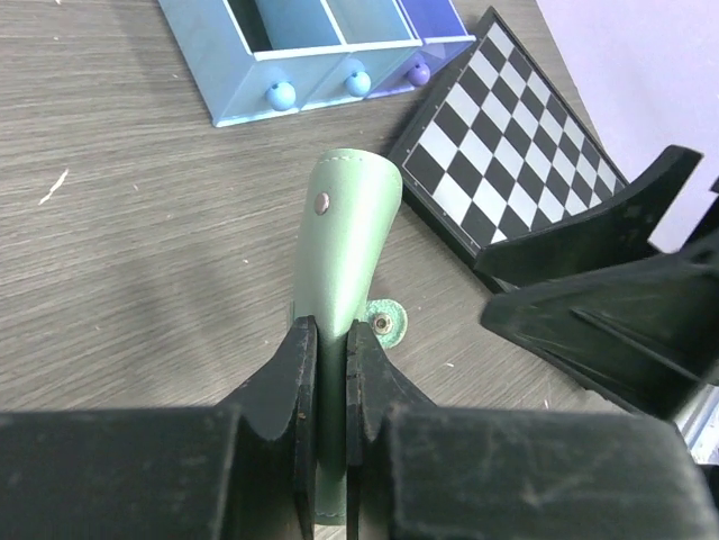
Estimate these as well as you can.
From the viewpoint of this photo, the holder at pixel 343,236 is 13.5 cm away.
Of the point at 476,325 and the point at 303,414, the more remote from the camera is the point at 476,325.
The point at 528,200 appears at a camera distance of 48.9 cm.
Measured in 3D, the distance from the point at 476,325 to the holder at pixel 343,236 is 31.0 cm.
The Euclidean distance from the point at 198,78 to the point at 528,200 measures 32.9 cm.
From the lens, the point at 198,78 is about 31.5 cm away.
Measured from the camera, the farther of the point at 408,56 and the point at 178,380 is the point at 408,56.
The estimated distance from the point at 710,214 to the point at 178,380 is 28.8 cm.
